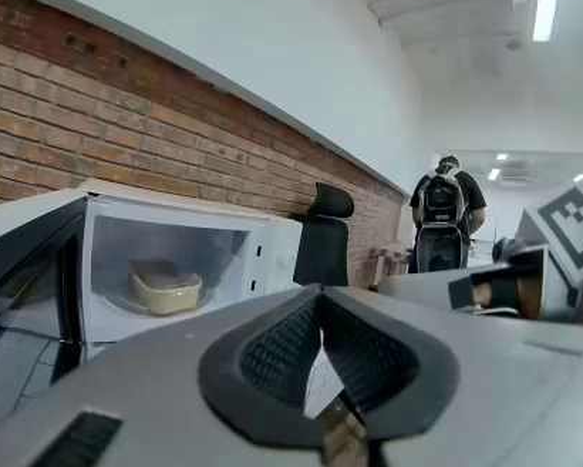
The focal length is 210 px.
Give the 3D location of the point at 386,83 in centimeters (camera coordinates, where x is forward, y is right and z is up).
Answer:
(142.7, 80.6, 125.8)

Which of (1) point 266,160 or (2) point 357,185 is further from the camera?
(2) point 357,185

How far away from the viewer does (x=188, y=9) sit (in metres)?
0.41

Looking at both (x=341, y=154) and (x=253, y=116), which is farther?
(x=341, y=154)

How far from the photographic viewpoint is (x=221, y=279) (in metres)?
0.53

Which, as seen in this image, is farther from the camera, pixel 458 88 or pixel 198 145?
pixel 458 88

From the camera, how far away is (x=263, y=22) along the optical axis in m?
0.60

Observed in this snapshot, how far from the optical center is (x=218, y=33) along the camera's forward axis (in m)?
0.51

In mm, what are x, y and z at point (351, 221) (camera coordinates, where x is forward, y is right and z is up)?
(1682, 481, 88)

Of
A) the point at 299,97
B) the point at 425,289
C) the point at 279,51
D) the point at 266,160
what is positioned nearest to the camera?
the point at 425,289

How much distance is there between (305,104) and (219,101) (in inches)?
15.49

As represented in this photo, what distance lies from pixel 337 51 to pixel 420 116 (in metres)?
2.05

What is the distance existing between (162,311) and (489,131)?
3.24 m

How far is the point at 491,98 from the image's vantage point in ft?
5.46

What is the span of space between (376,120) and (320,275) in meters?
1.21

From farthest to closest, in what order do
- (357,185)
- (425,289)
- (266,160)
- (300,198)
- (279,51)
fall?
1. (357,185)
2. (300,198)
3. (266,160)
4. (279,51)
5. (425,289)

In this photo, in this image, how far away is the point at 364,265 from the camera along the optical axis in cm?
202.4

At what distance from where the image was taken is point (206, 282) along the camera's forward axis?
21.83 inches

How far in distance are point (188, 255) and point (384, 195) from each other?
6.501ft

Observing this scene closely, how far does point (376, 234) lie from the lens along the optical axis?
208.9cm

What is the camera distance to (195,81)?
65.3 centimetres

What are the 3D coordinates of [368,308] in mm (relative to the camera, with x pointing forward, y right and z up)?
(91, 33, -34)

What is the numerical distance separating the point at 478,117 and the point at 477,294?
3.11 m
